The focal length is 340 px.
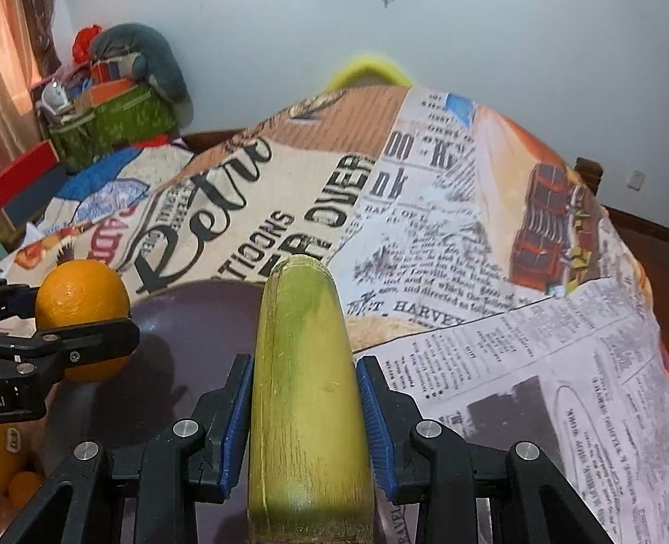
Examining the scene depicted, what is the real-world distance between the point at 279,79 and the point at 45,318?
4.665 feet

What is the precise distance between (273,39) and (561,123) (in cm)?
120.7

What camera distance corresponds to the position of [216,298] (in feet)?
0.705

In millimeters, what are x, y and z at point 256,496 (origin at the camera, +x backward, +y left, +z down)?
(-67, 18, 55)

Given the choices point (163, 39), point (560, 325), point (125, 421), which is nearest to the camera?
point (125, 421)

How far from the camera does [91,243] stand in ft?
0.931

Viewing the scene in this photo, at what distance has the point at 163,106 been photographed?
1.360 meters

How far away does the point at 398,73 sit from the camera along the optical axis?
44.22 inches

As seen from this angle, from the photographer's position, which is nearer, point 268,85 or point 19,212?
point 19,212

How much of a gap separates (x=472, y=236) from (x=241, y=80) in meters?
1.412

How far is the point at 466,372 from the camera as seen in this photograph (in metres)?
0.175

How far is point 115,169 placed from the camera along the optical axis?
0.809m

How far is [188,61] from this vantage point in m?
1.253

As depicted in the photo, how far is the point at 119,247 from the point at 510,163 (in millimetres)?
462

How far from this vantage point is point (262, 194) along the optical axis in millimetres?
355

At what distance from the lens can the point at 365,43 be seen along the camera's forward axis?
42.18 inches

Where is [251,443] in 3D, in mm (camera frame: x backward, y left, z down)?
(-83, 22, 48)

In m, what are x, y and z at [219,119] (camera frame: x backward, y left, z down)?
(-1.464, 0.550, -0.755)

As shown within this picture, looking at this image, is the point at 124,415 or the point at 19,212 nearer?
the point at 124,415

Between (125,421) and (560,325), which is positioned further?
(560,325)

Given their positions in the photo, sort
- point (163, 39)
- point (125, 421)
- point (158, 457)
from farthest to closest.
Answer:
point (163, 39), point (125, 421), point (158, 457)

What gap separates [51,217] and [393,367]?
0.997 m

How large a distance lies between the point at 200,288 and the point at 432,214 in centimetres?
22.2
